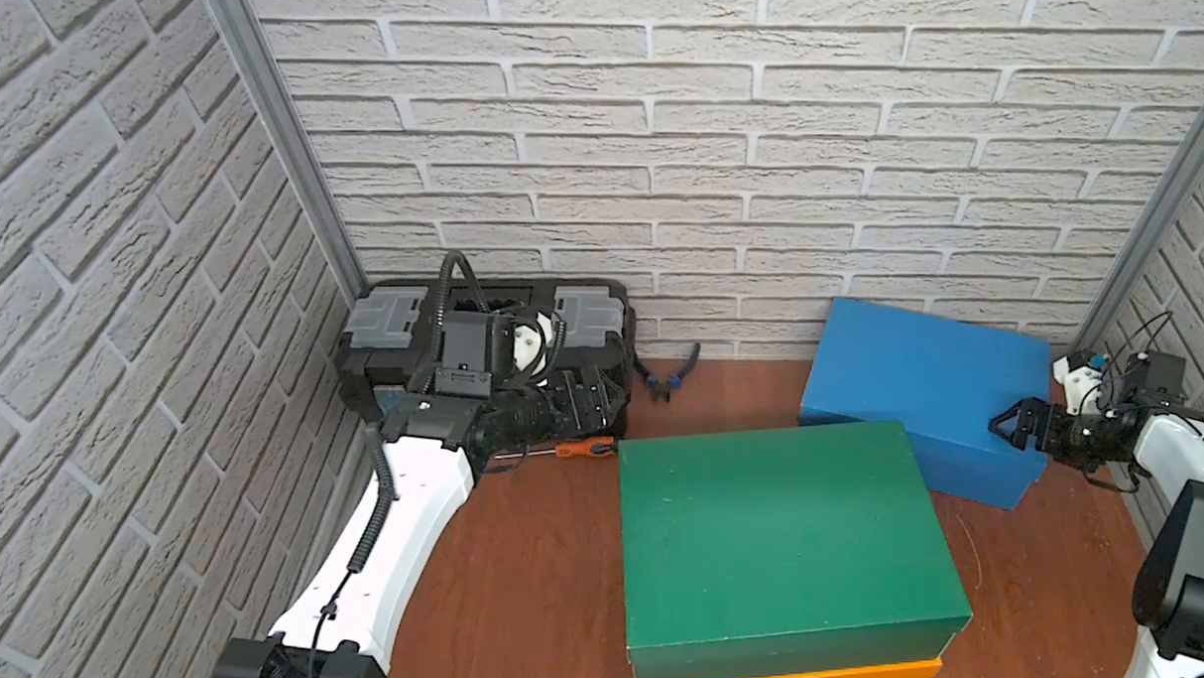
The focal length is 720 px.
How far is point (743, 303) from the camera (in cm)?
118.6
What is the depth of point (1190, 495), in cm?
56.8
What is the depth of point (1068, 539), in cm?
102.2
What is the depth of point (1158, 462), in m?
0.689
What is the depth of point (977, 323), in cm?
118.3
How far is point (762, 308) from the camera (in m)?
1.190
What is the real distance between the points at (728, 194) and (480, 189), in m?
0.353
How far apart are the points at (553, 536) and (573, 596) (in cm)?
9.9
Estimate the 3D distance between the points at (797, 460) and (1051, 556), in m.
0.451
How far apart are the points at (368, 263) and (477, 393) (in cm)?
62.7
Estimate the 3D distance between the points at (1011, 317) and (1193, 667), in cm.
74.2
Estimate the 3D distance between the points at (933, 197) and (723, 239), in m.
0.310
